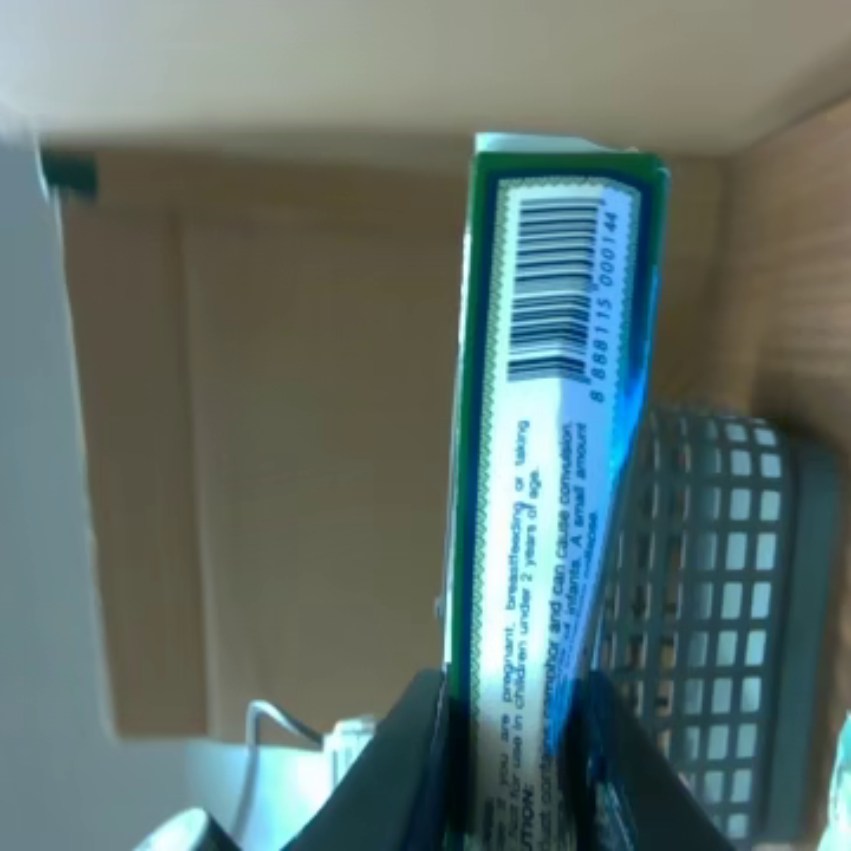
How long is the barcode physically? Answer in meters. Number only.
0.018
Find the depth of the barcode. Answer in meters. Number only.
0.080
